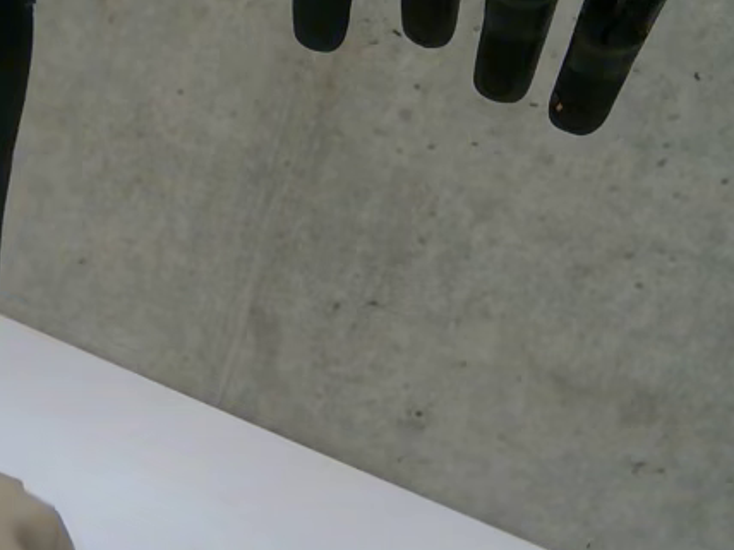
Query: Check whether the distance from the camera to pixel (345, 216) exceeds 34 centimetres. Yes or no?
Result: Yes.
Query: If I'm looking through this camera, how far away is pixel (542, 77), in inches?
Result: 24.9 inches.
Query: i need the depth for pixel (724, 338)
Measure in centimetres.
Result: 61.3 centimetres.
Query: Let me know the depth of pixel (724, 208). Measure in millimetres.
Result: 607 millimetres.
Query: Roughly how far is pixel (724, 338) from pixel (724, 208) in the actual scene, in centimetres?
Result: 11.2 centimetres.
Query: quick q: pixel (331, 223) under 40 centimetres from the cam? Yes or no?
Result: No.
